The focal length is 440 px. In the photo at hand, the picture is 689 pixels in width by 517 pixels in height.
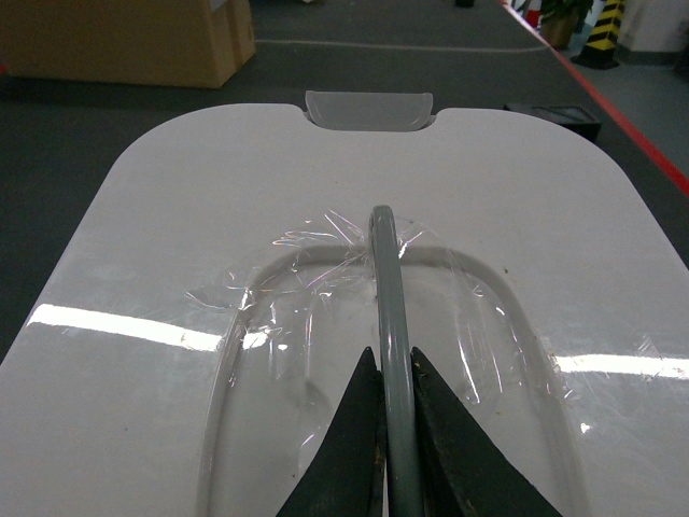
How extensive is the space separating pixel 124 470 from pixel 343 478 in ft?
0.252

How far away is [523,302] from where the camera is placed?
14.7 centimetres

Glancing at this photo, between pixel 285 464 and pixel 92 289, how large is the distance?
0.091 metres

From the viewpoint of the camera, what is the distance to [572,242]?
0.552 feet

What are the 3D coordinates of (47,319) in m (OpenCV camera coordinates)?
(-0.098, 0.016, 0.140)

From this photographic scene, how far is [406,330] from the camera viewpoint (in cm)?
9.7

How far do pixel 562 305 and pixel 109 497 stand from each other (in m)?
0.144

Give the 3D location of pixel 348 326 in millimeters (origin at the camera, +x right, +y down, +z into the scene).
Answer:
(-2, 19, 141)

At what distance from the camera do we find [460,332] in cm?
14.0

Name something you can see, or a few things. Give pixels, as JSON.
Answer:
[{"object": "brown cardboard carton", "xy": [129, 44]}]

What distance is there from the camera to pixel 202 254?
158 mm

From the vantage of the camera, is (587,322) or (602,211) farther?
(602,211)

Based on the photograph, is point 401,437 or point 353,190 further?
point 353,190

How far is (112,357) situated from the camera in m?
0.130

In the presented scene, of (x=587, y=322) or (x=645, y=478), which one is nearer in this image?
(x=645, y=478)

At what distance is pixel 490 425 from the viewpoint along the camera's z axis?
0.121m

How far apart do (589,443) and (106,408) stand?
0.436ft

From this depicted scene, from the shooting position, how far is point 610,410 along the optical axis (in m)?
0.122
